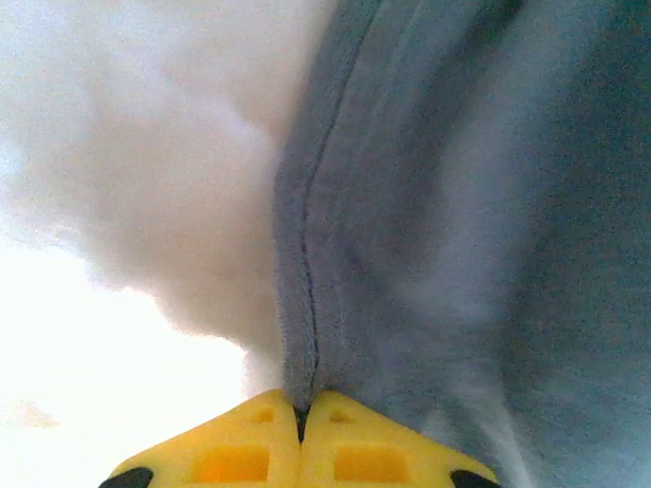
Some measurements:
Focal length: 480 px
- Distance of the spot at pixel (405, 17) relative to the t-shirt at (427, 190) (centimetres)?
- About 3.2 cm.
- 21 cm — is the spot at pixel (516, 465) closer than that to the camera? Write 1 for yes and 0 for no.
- 1
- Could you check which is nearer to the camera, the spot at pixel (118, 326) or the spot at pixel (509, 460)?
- The spot at pixel (118, 326).
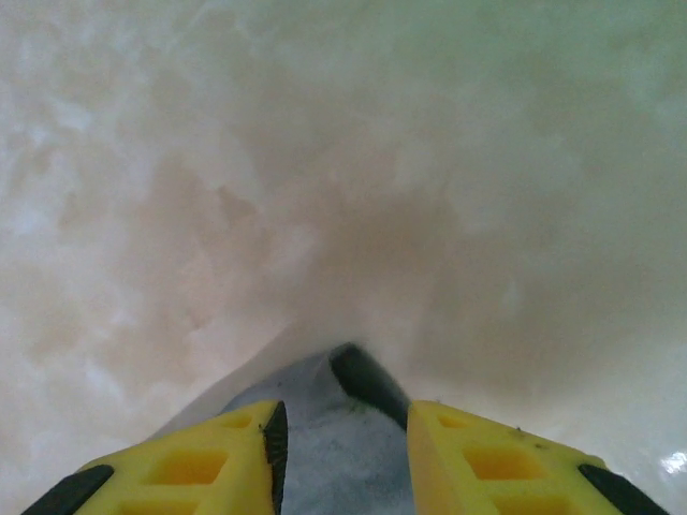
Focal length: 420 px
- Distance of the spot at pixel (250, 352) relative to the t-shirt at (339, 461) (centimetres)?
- About 3.8 cm.
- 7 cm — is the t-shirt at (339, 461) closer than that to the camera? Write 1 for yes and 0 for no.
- 0
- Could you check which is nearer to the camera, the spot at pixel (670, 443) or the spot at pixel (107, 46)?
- The spot at pixel (670, 443).
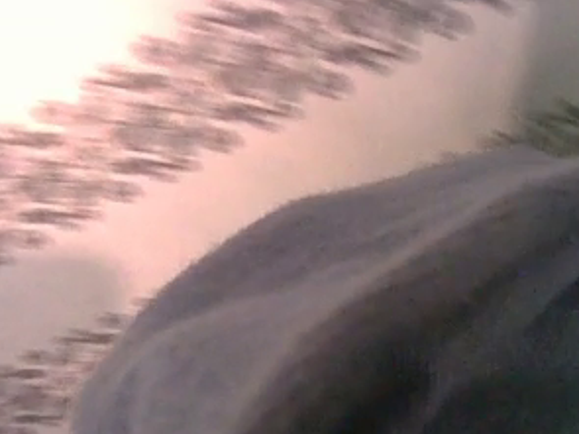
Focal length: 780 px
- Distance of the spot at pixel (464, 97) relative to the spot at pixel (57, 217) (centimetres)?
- About 21.7 cm.
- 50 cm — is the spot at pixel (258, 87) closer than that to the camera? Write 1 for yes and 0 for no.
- 1
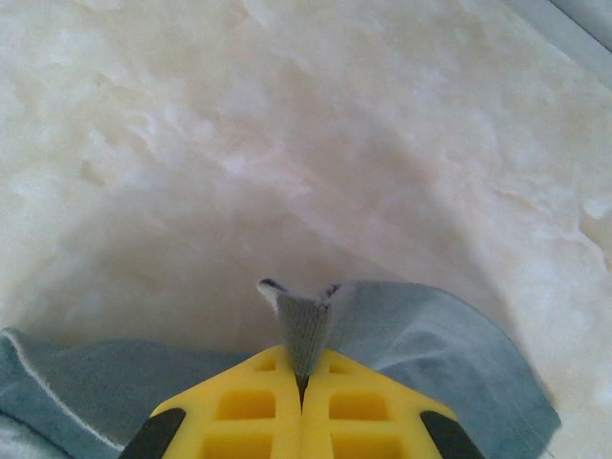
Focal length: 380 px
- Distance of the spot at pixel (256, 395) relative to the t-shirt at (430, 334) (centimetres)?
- About 11.9 cm.
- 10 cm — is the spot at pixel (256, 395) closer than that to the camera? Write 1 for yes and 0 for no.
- 1
